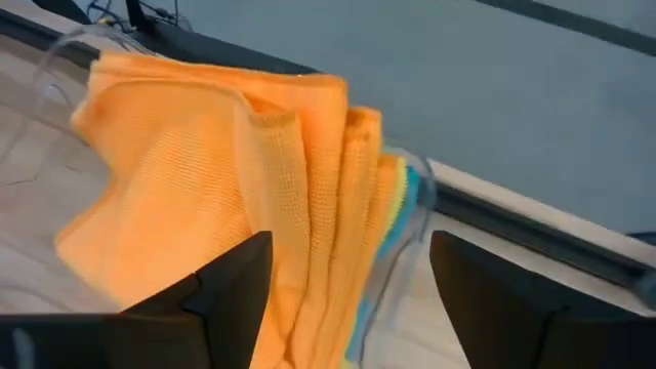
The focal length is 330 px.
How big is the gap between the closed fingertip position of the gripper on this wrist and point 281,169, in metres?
0.052

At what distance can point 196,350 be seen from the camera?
0.056m

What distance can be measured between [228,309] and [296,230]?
0.268 ft

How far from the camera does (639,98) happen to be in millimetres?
961

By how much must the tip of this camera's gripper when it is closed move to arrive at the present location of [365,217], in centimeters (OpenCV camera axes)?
(0.9, -0.3, 5.2)

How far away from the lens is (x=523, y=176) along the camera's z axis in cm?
92.2

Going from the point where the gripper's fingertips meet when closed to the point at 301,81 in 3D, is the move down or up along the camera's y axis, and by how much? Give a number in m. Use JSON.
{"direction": "up", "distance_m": 0.068}

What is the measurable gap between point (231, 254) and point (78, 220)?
0.200 m

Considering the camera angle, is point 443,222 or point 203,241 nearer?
point 203,241

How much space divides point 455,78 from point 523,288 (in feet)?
3.468

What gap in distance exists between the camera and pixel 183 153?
0.626 ft

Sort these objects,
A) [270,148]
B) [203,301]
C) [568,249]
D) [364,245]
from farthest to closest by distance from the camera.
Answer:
[568,249] → [364,245] → [270,148] → [203,301]

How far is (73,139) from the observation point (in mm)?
310

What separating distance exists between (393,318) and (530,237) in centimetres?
12.3

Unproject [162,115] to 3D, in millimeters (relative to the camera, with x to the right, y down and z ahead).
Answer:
(-96, -42, 195)

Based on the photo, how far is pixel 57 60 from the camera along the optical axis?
32.9 cm

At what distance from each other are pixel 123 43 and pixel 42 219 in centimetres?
17.7

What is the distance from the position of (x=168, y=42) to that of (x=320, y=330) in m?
0.311

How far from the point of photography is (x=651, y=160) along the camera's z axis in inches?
36.09

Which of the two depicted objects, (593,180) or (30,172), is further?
(593,180)

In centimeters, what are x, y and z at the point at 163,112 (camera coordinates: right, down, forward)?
(-9.6, -4.3, 19.4)

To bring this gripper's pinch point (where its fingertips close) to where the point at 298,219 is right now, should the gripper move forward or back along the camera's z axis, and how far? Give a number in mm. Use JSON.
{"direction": "forward", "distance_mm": 40}

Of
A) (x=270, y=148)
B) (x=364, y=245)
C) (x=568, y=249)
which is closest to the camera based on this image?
(x=270, y=148)

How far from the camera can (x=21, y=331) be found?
3.5cm

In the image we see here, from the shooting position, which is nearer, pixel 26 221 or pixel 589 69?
pixel 26 221

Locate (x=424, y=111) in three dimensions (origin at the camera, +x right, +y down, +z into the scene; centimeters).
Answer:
(29.1, -22.0, 97.8)

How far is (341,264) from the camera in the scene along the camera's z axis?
0.530 feet
